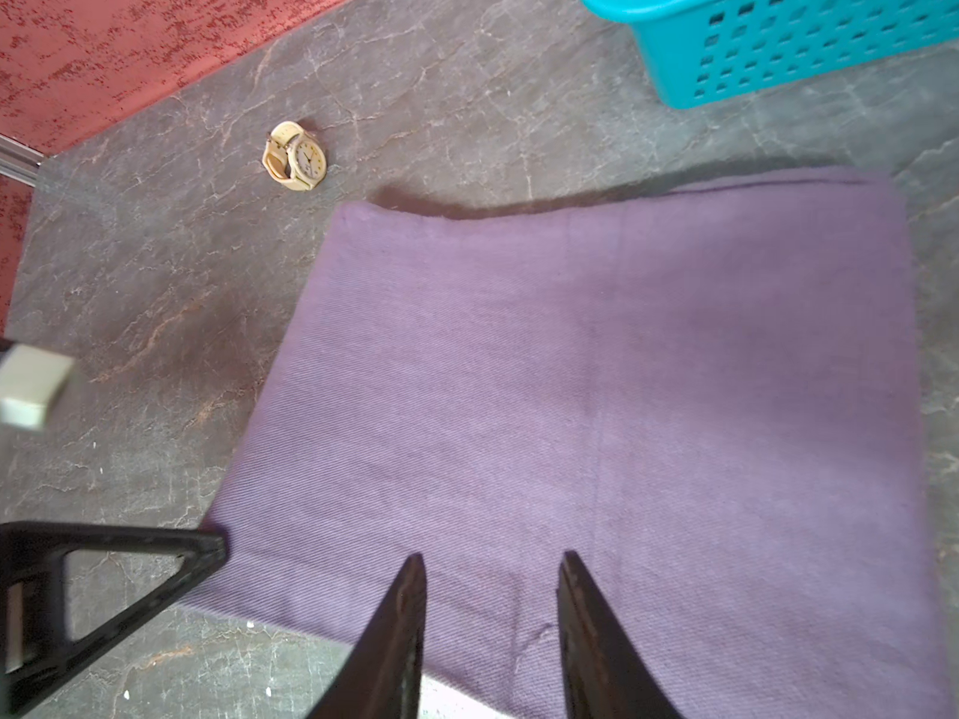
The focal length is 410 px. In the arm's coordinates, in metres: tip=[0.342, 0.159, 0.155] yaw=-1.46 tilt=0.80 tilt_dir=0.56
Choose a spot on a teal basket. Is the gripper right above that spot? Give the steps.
Teal basket: pixel (718, 48)
Going straight down, the gripper lands at: (578, 513)
Gap right in the image: about 0.082 m
Gap up in the image: about 0.193 m
Image right, in the arm's axes = (cos(yaw), sin(yaw)) = (cos(-1.46), sin(-1.46)) = (0.111, -0.994)
Image up, in the arm's axes = (-sin(yaw), cos(yaw)) = (0.994, 0.111)
Move = gap right * image right + gap up * image up = 0.082 * (0.111, -0.994) + 0.193 * (0.994, 0.111) = (0.201, -0.060) m
Goal = tip + move = (0.342, 0.159) + (0.201, -0.060) = (0.543, 0.099) m
Distance to move = sqrt(0.201^2 + (-0.060)^2) = 0.210 m
Lined up (within 0.02 m)? 0.210 >= 0.02, so no
